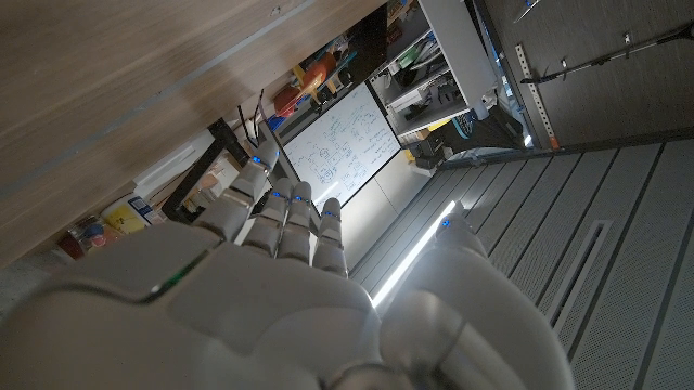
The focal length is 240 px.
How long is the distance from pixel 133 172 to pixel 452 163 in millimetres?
3110

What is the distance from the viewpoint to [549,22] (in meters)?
1.65

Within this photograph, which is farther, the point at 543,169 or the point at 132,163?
the point at 543,169

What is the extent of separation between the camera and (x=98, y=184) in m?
0.41

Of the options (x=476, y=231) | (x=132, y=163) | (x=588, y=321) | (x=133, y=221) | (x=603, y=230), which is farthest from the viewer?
(x=476, y=231)

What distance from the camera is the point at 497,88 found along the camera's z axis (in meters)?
2.10

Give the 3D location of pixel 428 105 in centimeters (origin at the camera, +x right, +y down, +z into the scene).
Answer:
(84.4, -86.0, 234.3)

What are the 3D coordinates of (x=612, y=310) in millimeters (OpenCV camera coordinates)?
(1272, 478, 1134)

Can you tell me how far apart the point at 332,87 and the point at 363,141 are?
1481 millimetres

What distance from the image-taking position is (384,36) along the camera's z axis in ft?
2.76

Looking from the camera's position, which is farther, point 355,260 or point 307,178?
point 355,260

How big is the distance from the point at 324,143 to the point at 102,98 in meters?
2.00

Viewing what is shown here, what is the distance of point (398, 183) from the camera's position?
287.0 centimetres

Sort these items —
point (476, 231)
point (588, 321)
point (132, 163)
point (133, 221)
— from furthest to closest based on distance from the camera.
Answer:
point (476, 231) > point (588, 321) > point (133, 221) > point (132, 163)

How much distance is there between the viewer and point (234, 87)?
18.60 inches

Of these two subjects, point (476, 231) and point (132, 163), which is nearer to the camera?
point (132, 163)

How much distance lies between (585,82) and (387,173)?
1686mm

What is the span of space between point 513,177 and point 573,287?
118.7 centimetres

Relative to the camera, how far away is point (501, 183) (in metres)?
2.29

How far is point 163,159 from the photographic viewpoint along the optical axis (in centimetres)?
54.1

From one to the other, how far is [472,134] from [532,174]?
61.7 cm

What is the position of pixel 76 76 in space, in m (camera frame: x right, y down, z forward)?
(-0.224, -0.097, 0.203)

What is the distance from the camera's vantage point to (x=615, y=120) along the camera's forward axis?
5.619ft
